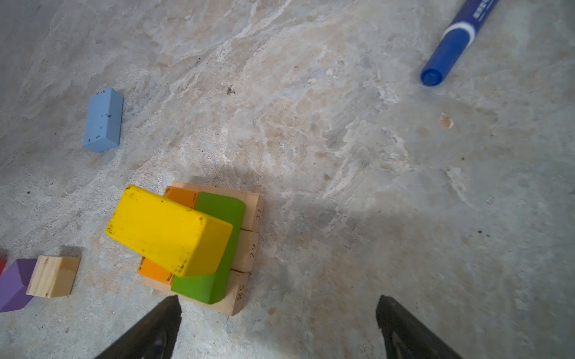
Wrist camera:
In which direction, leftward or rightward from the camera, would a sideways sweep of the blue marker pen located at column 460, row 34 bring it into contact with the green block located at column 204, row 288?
Leftward.
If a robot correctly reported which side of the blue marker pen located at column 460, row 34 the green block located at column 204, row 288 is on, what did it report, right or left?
Left.
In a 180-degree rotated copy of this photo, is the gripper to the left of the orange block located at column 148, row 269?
Yes.
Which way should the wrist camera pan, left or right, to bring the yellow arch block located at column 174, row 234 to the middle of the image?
Left.
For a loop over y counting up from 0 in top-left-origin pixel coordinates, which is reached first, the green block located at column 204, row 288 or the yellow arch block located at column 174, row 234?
The yellow arch block.
